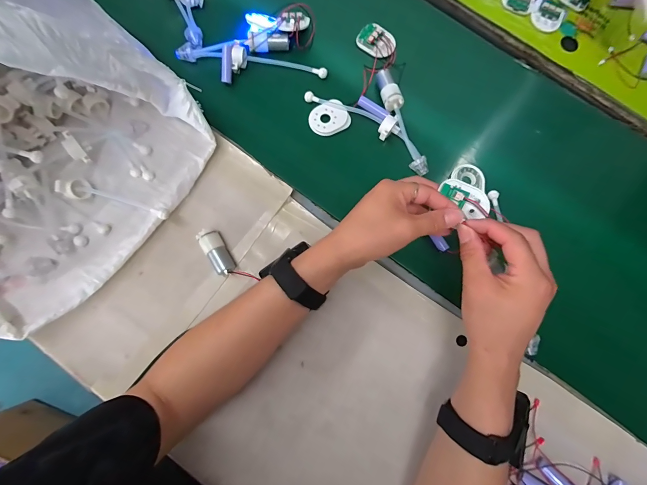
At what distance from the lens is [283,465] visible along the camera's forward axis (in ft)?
1.236

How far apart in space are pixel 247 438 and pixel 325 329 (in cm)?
15.8

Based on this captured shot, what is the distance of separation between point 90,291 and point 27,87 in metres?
0.256

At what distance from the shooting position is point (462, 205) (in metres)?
0.340

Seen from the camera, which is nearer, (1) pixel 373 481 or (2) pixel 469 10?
(1) pixel 373 481

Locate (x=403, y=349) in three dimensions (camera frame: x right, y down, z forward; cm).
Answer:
(10.1, 13.6, 39.8)

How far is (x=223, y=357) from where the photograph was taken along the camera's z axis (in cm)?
30.6

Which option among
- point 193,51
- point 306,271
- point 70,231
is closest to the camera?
point 306,271

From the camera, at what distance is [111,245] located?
1.289ft

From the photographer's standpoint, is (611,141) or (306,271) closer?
(306,271)

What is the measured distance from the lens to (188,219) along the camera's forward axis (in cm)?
42.4

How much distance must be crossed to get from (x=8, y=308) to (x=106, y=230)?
0.139 m

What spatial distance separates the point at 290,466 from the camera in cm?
37.7

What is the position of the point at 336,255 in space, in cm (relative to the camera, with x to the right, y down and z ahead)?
(1.2, 1.3, 30.3)

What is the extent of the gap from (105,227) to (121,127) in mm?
137

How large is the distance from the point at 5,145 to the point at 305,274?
1.279 feet

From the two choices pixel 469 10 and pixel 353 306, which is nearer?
pixel 353 306

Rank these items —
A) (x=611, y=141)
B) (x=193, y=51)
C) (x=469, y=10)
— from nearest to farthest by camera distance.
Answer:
(x=193, y=51) → (x=469, y=10) → (x=611, y=141)

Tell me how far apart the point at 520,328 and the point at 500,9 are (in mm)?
518

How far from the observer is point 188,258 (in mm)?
413

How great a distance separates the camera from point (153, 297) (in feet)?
1.313

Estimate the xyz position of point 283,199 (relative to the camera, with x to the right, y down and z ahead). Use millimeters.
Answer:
(-52, -57, 418)

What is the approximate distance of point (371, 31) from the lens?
0.488 metres
